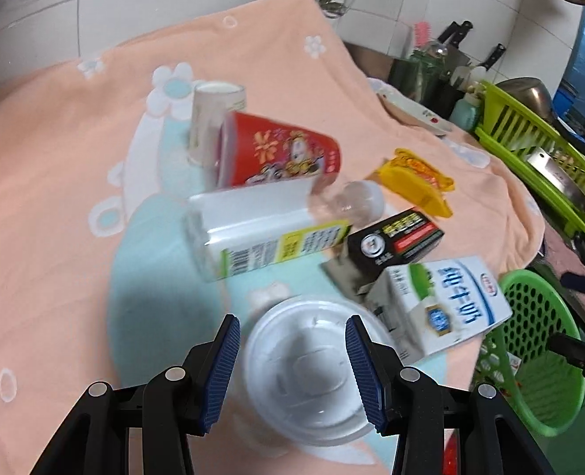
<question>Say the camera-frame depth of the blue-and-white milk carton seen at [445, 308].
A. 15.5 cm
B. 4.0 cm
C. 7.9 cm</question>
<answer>A.</answer>
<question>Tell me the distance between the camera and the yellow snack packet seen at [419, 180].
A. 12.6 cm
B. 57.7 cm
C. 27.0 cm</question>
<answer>C.</answer>
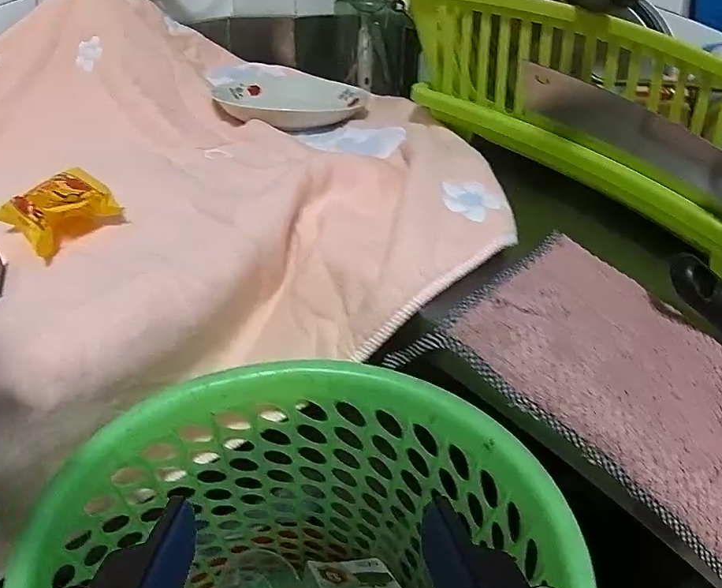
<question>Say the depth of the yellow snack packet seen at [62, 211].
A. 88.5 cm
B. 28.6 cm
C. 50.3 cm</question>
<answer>B.</answer>
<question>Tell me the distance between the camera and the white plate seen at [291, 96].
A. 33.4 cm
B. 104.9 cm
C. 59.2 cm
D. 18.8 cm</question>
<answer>C.</answer>
